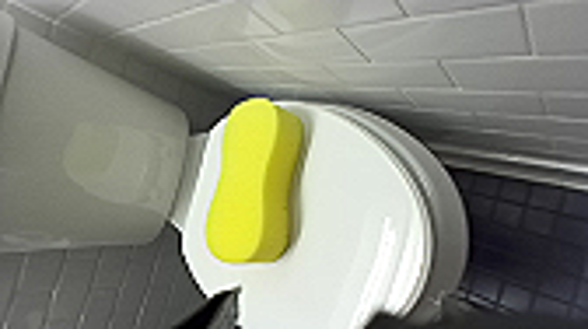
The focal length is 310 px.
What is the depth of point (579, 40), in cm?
23.7
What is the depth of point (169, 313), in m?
0.987
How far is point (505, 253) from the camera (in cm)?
61.8
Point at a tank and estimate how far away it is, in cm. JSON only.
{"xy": [89, 159], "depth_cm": 56.9}
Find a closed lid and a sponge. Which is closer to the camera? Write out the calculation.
Closed lid: pixel (351, 236), depth ~ 37.5 cm
Sponge: pixel (253, 180), depth ~ 42.4 cm
Compare the depths: 37.5 < 42.4
Closer to the camera: closed lid
